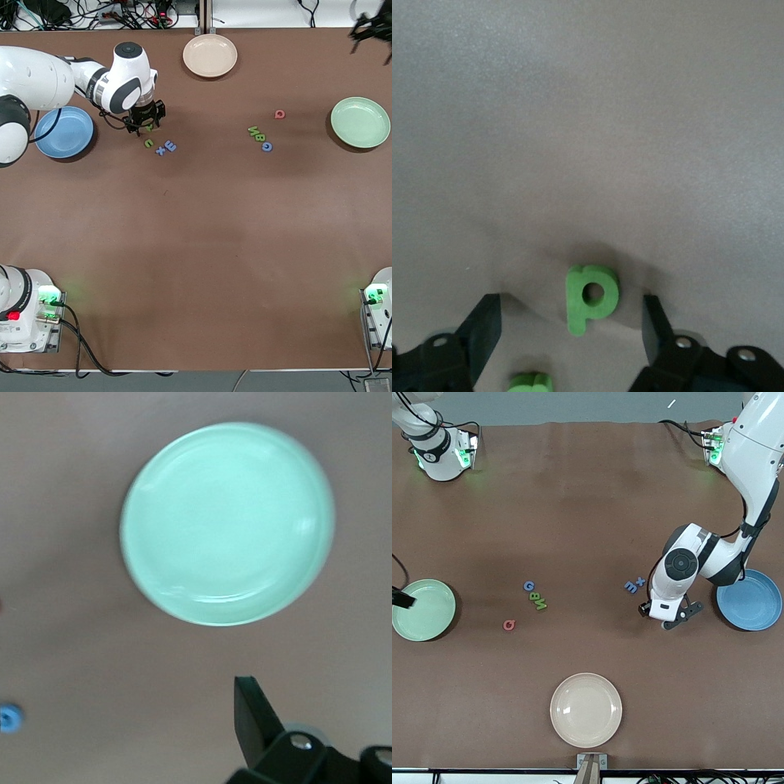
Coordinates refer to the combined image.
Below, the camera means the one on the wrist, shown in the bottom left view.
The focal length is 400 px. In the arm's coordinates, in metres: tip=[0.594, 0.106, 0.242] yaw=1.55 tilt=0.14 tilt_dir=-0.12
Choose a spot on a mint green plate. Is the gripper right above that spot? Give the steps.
Mint green plate: at (228, 523)
Where the gripper would land: (131, 542)
Error right in the image ≈ 0.097 m
Error up in the image ≈ 0.012 m
Image right, in the arm's axes = (cos(yaw), sin(yaw)) = (cos(1.55), sin(1.55)) = (0.021, 1.000)
Image up, in the arm's axes = (-sin(yaw), cos(yaw)) = (-1.000, 0.021)
Move = error right × image right + error up × image up = 0.097 × (0.021, 1.000) + 0.012 × (-1.000, 0.021) = (-0.010, 0.097) m
Goal = tip + move = (0.594, 0.106) + (-0.010, 0.097) = (0.584, 0.203) m
Length of the move = √((-0.010)² + 0.097²) = 0.098 m
Lined up (within 0.02 m)? 0.098 ≥ 0.02, so no
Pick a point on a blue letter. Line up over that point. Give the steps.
Blue letter: at (9, 717)
Where the gripper would land: (131, 542)
Error right in the image ≈ -0.146 m
Error up in the image ≈ -0.212 m
Image right, in the arm's axes = (cos(yaw), sin(yaw)) = (cos(1.55), sin(1.55)) = (0.021, 1.000)
Image up, in the arm's axes = (-sin(yaw), cos(yaw)) = (-1.000, 0.021)
Move = error right × image right + error up × image up = -0.146 × (0.021, 1.000) + (-0.212) × (-1.000, 0.021) = (0.209, -0.150) m
Goal = tip + move = (0.594, 0.106) + (0.209, -0.150) = (0.803, -0.044) m
Length of the move = √(0.209² + (-0.150)²) = 0.257 m
Lined up to begin with (within 0.02 m)? 0.257 ≥ 0.02, so no
